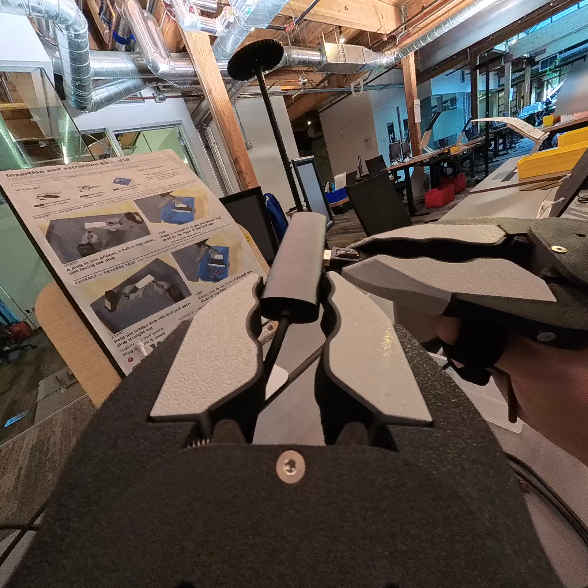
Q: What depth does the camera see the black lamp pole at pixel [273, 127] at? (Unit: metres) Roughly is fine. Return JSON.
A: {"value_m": 1.85}
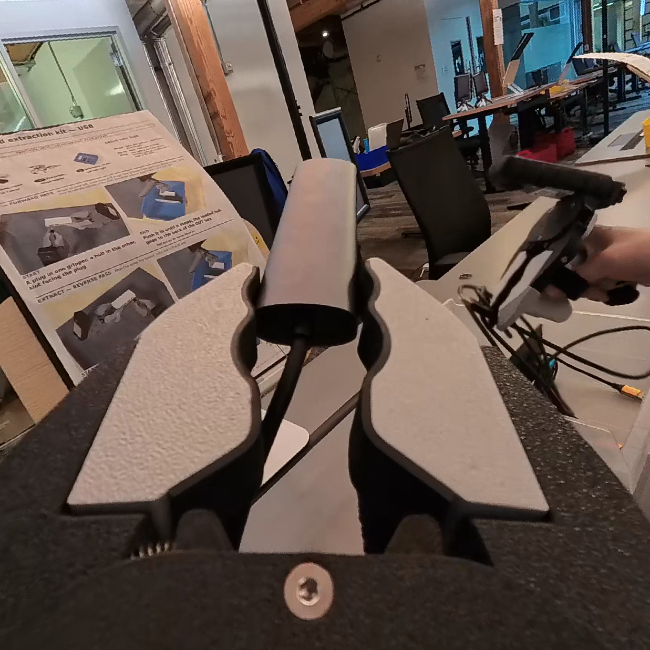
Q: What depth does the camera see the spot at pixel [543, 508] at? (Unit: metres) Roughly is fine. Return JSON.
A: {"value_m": 0.07}
